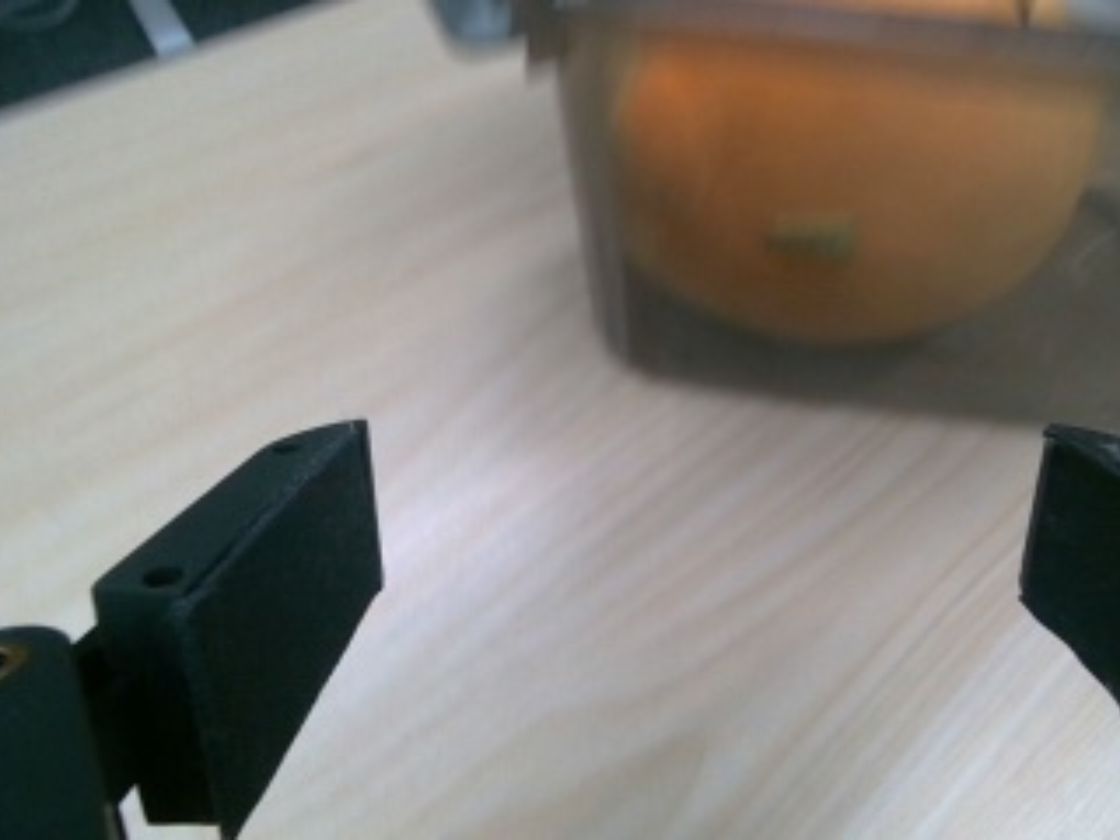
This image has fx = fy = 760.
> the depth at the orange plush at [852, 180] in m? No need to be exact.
0.16
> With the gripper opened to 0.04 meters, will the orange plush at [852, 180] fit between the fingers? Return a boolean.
false
